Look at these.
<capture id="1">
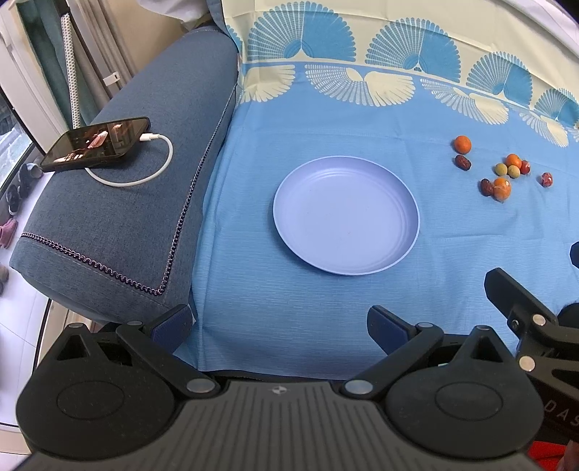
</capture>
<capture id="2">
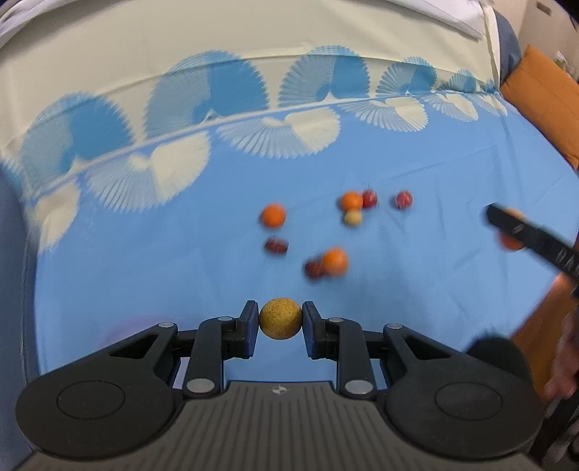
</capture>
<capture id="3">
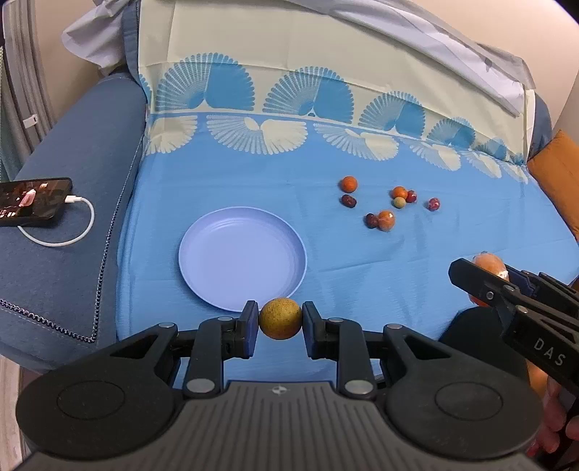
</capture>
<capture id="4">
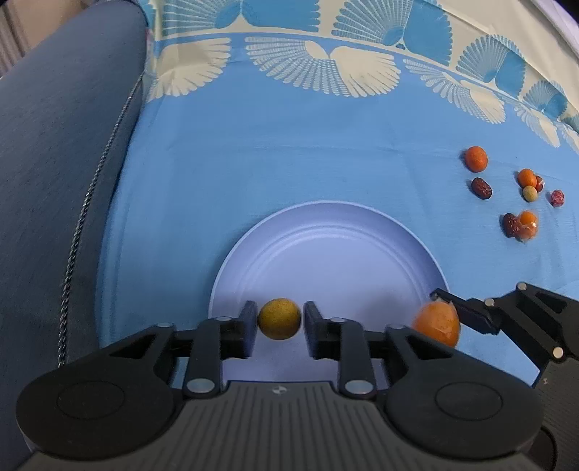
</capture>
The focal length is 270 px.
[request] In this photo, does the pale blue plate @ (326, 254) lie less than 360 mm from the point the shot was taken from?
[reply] yes
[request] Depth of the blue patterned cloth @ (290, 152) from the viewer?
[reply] 289 mm
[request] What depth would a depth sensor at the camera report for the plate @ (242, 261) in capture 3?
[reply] 425 mm
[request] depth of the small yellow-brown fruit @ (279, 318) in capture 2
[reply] 130 mm
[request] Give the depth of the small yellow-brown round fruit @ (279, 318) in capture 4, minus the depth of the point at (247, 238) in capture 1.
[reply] -229 mm
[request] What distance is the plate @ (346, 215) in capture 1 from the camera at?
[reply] 363 mm
